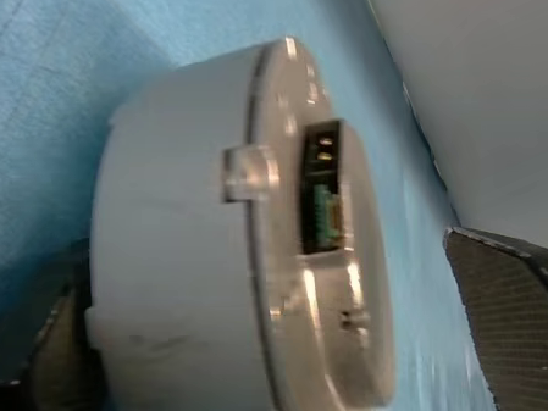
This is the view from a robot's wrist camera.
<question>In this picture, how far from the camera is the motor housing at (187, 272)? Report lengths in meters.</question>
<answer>0.067</answer>
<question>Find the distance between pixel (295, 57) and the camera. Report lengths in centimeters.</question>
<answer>10.0</answer>
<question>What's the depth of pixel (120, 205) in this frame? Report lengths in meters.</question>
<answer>0.073</answer>
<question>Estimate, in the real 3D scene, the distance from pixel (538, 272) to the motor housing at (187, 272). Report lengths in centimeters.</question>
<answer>5.3</answer>
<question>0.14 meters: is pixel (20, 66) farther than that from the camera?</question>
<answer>No.</answer>
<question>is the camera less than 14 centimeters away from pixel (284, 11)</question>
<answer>No.</answer>
